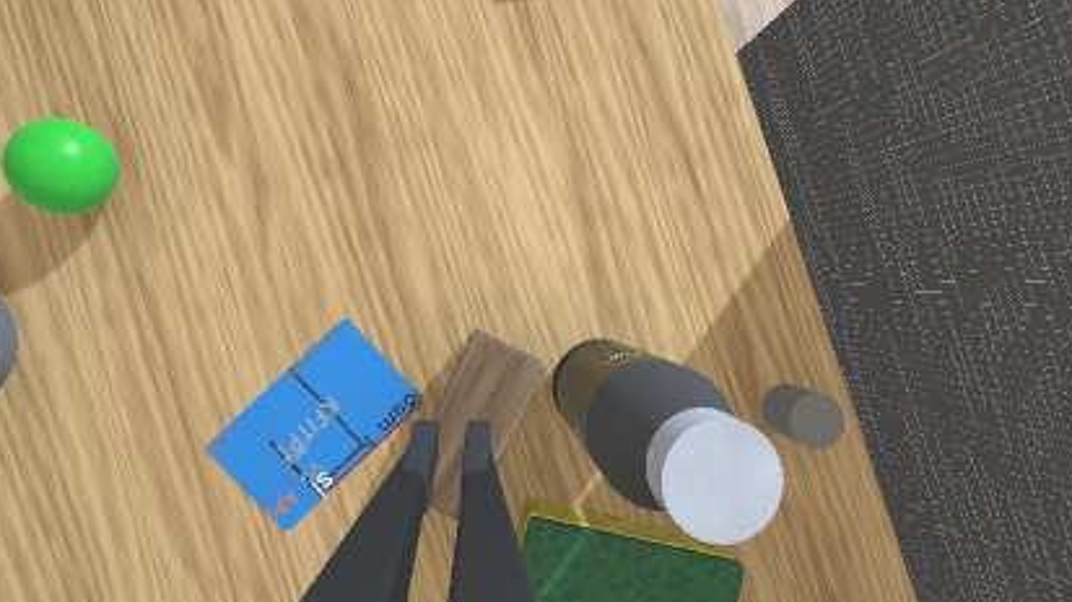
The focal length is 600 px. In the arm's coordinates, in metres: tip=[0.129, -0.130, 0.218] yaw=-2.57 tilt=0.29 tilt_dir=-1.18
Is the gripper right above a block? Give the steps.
Block: pixel (481, 395)
Going straight down, the gripper lands at: (463, 360)
Error right in the image ≈ 0.007 m
Error up in the image ≈ -0.014 m
Image right, in the arm's axes = (cos(yaw), sin(yaw)) = (cos(-2.57), sin(-2.57)) = (-0.841, -0.541)
Image up, in the arm's axes = (-sin(yaw), cos(yaw)) = (0.541, -0.841)
Move = error right × image right + error up × image up = 0.007 × (-0.841, -0.541) + (-0.014) × (0.541, -0.841) = (-0.013, 0.008) m
Target = tip + move = (0.129, -0.130) + (-0.013, 0.008) = (0.116, -0.122) m
Distance to move = √((-0.013)² + 0.008²) = 0.015 m
Lined up (within 0.02 m)? 0.015 < 0.02, so yes
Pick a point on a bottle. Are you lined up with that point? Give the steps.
Bottle: pixel (681, 455)
Going straight down, the gripper lands at: (463, 360)
Error right in the image ≈ 0.053 m
Error up in the image ≈ -0.009 m
Image right, in the arm's axes = (cos(yaw), sin(yaw)) = (cos(-2.57), sin(-2.57)) = (-0.841, -0.541)
Image up, in the arm's axes = (-sin(yaw), cos(yaw)) = (0.541, -0.841)
Move = error right × image right + error up × image up = 0.053 × (-0.841, -0.541) + (-0.009) × (0.541, -0.841) = (-0.049, -0.021) m
Target = tip + move = (0.129, -0.130) + (-0.049, -0.021) = (0.080, -0.151) m
Distance to move = √((-0.049)² + (-0.021)²) = 0.053 m
Lined up (within 0.02 m)? 0.053 ≥ 0.02, so no
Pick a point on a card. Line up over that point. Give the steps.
Card: pixel (315, 424)
Going straight down, the gripper lands at: (463, 360)
Error right in the image ≈ -0.068 m
Error up in the image ≈ -0.032 m
Image right, in the arm's axes = (cos(yaw), sin(yaw)) = (cos(-2.57), sin(-2.57)) = (-0.841, -0.541)
Image up, in the arm's axes = (-sin(yaw), cos(yaw)) = (0.541, -0.841)
Move = error right × image right + error up × image up = -0.068 × (-0.841, -0.541) + (-0.032) × (0.541, -0.841) = (0.040, 0.064) m
Target = tip + move = (0.129, -0.130) + (0.040, 0.064) = (0.169, -0.066) m
Distance to move = √(0.040² + 0.064²) = 0.075 m
Lined up before moving (within 0.02 m)? 0.075 ≥ 0.02, so no
